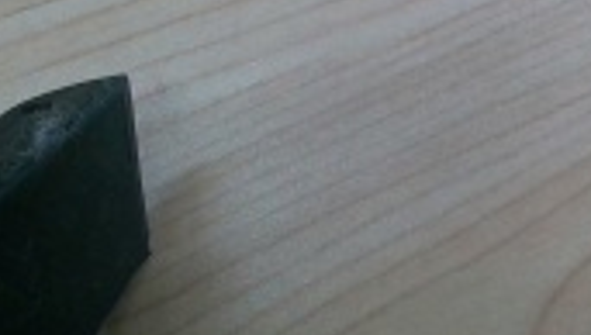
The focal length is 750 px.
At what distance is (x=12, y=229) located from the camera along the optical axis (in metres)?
0.072

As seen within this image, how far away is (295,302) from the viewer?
98 millimetres

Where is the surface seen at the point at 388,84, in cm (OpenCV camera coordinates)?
(1.3, -1.2, 10.5)

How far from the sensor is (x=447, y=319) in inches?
3.70

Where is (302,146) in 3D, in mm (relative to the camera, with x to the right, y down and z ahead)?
(1, -3, 105)

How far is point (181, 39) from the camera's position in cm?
11.3

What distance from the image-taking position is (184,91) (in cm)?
11.0

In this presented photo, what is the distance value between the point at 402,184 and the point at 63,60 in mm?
53

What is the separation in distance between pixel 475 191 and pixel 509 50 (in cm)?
2.2

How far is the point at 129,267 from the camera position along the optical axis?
0.096 m

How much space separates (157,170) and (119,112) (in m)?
0.021

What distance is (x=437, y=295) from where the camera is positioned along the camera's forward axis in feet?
0.312

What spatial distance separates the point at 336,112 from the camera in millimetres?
105

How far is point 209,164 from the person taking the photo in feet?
0.347

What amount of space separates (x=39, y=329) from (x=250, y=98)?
4.3cm

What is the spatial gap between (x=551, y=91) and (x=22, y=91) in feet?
0.246

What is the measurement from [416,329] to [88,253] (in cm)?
3.9

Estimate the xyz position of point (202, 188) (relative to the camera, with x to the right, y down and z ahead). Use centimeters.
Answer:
(-1.2, 0.3, 10.5)
